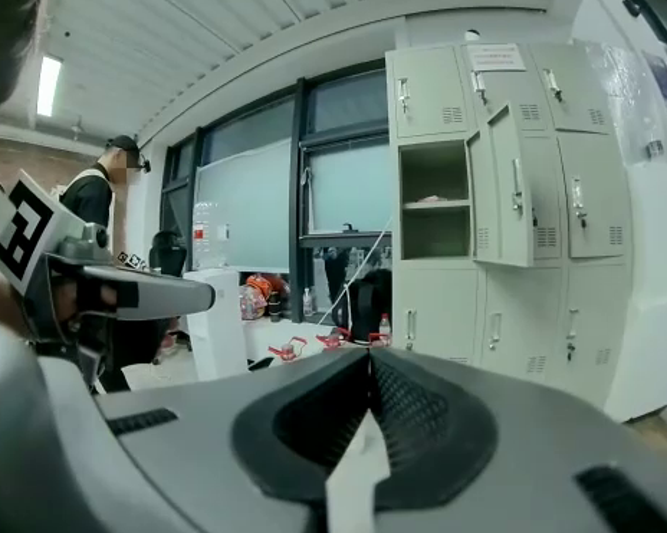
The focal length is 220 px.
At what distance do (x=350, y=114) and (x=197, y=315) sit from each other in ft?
6.28

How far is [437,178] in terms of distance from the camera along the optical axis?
3.219 feet

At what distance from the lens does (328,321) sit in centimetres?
176.5

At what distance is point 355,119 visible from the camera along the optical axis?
1.55 meters

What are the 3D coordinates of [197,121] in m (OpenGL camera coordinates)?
(-1.827, 1.789, -2.267)

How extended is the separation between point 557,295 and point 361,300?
927mm

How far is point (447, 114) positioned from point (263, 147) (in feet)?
6.15

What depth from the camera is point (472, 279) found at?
0.62m

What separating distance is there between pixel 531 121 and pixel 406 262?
2.231 feet

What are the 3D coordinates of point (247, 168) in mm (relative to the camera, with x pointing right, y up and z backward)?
(-910, 984, -2079)

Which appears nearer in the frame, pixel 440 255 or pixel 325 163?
pixel 440 255

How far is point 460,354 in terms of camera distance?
0.66 m

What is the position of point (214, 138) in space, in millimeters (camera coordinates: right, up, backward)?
(-1588, 1588, -2404)

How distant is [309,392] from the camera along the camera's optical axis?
6.9cm

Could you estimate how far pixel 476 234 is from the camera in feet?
1.96

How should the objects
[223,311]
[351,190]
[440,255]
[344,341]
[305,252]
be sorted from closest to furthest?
[440,255], [344,341], [223,311], [351,190], [305,252]

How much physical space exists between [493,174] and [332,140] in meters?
1.38

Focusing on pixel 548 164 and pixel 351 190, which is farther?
pixel 351 190

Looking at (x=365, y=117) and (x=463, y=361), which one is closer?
(x=463, y=361)

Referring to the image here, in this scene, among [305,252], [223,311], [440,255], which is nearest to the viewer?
[440,255]

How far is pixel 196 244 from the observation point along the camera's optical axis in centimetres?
139.2

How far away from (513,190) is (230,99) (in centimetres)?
274.5

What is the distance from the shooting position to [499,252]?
47.3 cm
